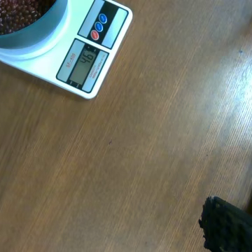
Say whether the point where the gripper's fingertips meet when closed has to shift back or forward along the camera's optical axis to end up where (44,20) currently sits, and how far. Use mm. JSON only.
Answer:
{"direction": "forward", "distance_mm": 160}

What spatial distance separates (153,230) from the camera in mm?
310

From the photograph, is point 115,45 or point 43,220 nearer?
point 43,220

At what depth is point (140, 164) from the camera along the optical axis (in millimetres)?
324

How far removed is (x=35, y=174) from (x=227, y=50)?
0.34 meters

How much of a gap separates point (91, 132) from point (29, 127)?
9.3 centimetres

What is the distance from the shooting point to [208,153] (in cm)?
33.0

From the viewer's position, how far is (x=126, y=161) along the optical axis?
32.4cm

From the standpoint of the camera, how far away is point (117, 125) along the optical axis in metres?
0.33

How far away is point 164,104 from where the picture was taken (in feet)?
1.11

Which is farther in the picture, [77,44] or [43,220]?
[77,44]

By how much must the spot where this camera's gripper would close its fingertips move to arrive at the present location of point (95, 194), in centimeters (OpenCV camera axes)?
(-3.1, 6.1, 22.0)

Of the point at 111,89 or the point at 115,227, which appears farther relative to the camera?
the point at 111,89

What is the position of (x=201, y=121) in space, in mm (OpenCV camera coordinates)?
(106, -7, 337)

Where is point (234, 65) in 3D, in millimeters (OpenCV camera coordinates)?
(158, -89, 353)

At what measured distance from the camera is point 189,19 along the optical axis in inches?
14.29

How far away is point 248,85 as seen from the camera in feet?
1.14

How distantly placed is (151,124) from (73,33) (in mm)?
177

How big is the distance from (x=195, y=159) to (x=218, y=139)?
0.04m

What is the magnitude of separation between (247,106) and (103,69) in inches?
8.35

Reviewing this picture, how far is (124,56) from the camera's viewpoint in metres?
0.35

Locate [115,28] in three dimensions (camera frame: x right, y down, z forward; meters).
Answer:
(-0.016, -0.146, 0.339)

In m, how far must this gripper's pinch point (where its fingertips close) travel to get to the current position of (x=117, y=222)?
0.24

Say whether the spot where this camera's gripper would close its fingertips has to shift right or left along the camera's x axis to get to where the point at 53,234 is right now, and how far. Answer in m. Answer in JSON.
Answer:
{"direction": "left", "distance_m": 0.089}

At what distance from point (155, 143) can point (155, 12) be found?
0.672ft
